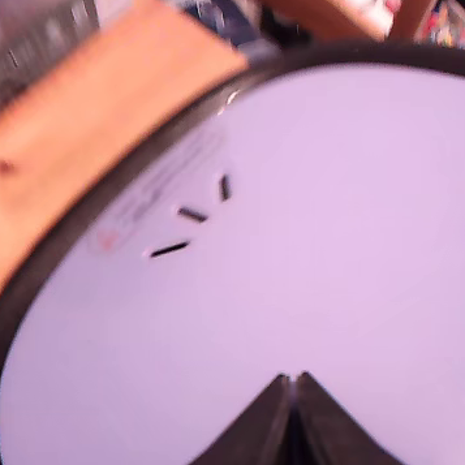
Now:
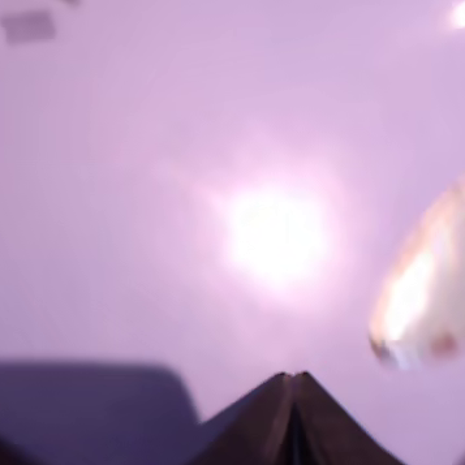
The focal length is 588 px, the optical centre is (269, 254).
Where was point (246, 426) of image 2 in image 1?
on the gripper
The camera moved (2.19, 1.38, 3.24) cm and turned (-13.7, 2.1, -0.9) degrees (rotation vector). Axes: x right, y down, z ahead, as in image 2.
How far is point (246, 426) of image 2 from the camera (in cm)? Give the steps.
Match in image 1: it moves with the camera, so can't triangulate
Estimated depth ≈ 10.4 cm
